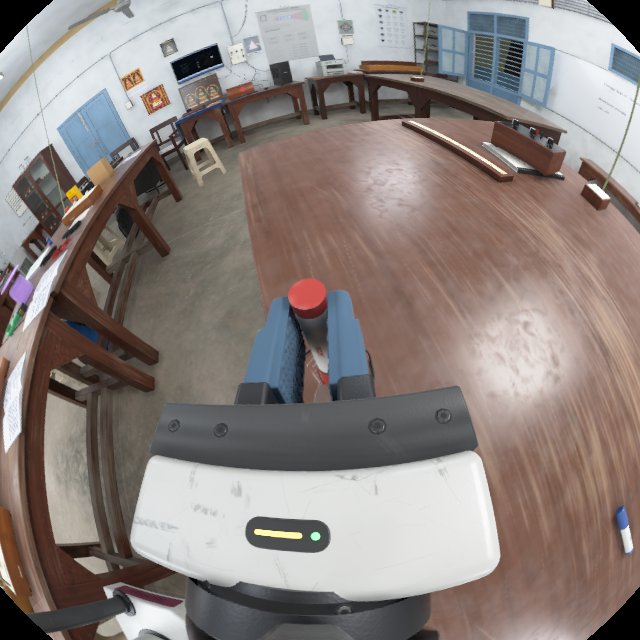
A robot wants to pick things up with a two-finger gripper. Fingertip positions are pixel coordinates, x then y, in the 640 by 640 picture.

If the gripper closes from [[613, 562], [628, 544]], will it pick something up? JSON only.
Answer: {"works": false, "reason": "off_balance"}

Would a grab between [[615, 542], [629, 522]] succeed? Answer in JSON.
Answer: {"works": true}

